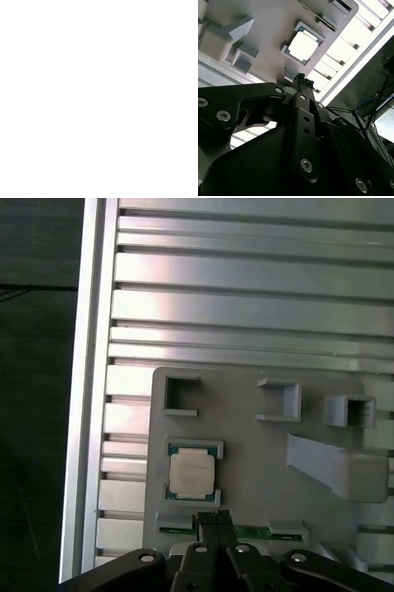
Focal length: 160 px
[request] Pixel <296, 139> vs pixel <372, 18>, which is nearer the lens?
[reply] pixel <296, 139>
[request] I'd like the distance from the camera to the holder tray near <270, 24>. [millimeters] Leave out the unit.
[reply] 283
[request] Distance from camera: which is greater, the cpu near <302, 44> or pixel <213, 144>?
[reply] cpu near <302, 44>
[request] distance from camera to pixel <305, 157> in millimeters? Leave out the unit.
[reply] 67
